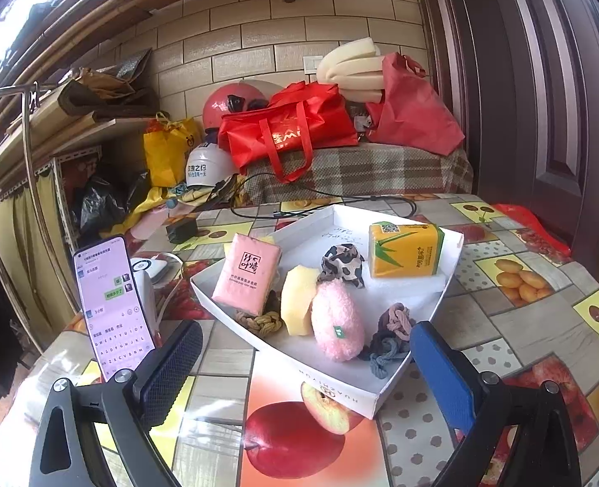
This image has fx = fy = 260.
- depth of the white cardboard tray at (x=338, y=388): 0.155 m.
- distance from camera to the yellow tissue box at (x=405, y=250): 0.228 m.
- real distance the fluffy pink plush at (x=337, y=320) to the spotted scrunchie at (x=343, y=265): 0.114 m.
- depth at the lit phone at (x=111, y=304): 0.201 m.
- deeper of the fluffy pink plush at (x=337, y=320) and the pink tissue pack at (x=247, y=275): The pink tissue pack.
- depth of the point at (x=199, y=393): 0.186 m.
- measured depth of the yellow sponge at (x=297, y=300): 0.215 m.
